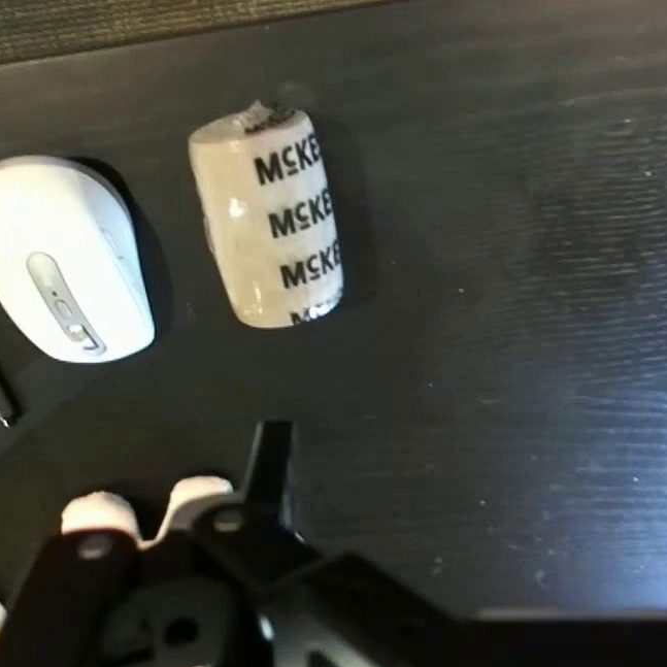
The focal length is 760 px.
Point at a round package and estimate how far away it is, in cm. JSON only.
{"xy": [257, 158], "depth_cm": 27.8}
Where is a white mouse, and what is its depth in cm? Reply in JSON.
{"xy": [55, 230], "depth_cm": 30.8}
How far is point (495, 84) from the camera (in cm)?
31.1
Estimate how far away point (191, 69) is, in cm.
31.0
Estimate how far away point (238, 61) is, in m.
0.308
